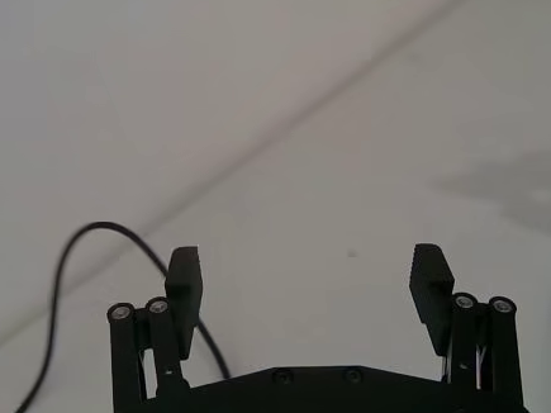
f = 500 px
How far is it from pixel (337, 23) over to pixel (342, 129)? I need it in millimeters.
Roughly 137 millimeters.
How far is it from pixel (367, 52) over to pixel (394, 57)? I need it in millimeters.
Roughly 32 millimeters.
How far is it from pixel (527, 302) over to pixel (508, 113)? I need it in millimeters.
Roughly 191 millimeters.
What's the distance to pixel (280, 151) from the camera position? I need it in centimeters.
Roughly 50.0 centimeters.
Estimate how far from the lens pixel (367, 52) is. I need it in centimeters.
Roughly 57.9 centimeters.
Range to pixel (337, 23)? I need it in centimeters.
Roughly 54.6 centimeters.
